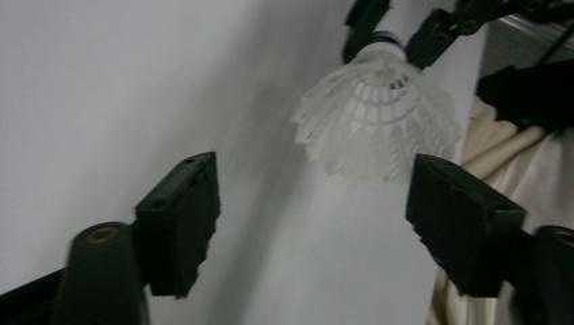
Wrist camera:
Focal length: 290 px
- Compute the depth difference, the spot at pixel column 248, row 175 minus the spot at pixel column 352, row 153. [millimeters] Leave out the unit.
= 68
- How far is the spot at pixel column 54, row 190 from where the picture was taken, in millimeters? Leave out the unit.
= 190
- Which is the more faraway one, the spot at pixel column 164, row 224 or the spot at pixel column 107, row 168?
= spot at pixel column 107, row 168
- what depth is the spot at pixel column 398, row 209 at
[millimeters] Leave out the unit.
= 221
- Need depth of the spot at pixel column 37, row 145 from the camera. [millimeters] Leave out the unit.
= 195
- Estimate the distance that separates the spot at pixel column 107, row 168 and the spot at pixel column 37, row 145. [millimeters] Leave out the unit.
= 48
